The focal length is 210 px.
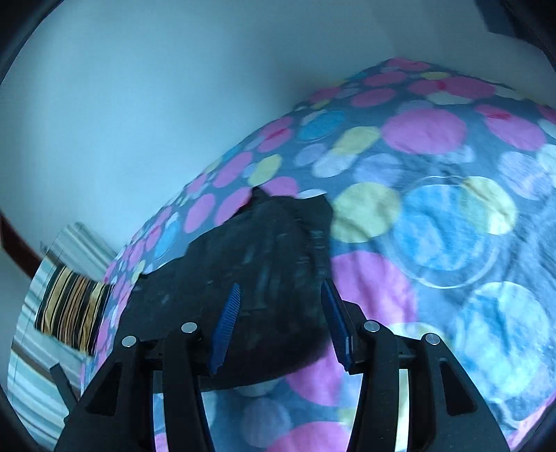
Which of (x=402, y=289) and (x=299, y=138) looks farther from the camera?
(x=299, y=138)

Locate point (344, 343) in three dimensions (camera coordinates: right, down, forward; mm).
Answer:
(23, 42, 70)

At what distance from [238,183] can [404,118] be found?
42.4cm

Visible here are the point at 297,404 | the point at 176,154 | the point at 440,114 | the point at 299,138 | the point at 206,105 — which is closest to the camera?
the point at 297,404

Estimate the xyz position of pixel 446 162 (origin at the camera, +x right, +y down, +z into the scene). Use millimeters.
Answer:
(211, -90, 203)

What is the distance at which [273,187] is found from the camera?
42.1cm

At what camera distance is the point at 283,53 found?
58.2 cm

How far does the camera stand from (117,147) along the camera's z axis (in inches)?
27.19

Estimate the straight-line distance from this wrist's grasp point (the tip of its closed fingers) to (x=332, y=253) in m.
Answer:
0.12

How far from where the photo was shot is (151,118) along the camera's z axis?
66.0 centimetres

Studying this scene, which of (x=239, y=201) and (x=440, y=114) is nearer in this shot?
(x=440, y=114)

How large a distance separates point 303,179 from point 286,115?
44.3 centimetres

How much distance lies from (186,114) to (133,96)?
268mm

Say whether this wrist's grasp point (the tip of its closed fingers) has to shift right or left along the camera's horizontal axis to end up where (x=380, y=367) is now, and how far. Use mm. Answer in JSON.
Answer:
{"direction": "right", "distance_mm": 30}

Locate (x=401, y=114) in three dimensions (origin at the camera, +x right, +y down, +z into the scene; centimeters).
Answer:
(23.7, -23.4, 32.5)

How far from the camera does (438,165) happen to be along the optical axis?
21.0 cm

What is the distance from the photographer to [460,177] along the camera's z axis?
17.7 centimetres

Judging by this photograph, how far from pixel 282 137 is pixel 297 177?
246 millimetres

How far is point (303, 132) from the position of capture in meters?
0.51

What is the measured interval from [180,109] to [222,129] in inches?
7.82

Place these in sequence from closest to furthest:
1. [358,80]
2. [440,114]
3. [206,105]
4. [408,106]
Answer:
[440,114] → [408,106] → [358,80] → [206,105]

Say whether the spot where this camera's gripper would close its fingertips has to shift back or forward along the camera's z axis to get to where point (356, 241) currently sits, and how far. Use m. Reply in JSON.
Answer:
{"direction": "forward", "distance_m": 0.096}

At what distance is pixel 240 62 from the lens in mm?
585

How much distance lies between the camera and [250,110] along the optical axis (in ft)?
2.35

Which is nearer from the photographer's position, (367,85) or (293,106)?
(367,85)

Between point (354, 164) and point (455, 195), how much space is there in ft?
0.57

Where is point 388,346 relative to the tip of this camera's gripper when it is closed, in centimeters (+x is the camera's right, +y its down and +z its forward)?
(3.7, 0.4, -6.7)
